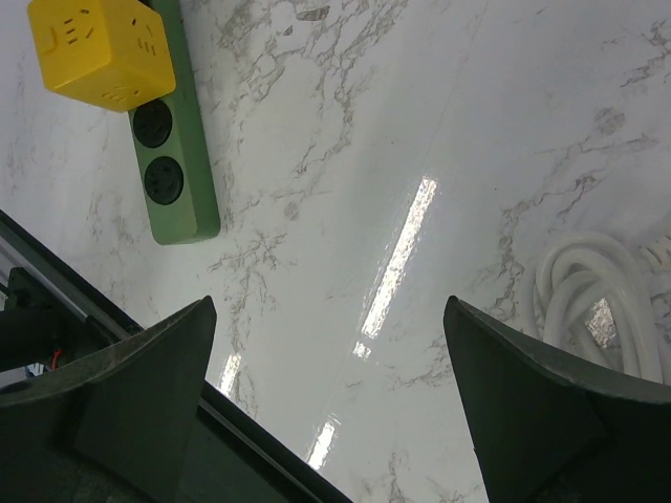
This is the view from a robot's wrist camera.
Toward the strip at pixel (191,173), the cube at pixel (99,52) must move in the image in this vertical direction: down.
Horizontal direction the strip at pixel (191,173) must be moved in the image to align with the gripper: right.
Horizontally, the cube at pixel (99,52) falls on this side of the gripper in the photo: left
